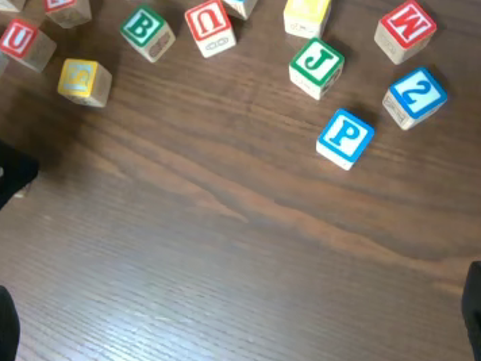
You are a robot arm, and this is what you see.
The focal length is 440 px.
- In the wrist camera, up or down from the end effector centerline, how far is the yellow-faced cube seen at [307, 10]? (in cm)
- Should be 3.1 cm up.
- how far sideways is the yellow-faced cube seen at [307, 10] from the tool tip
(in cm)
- Should be 6.0 cm right.
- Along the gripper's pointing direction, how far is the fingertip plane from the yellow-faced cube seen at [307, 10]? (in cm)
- I'd say 27.7 cm.
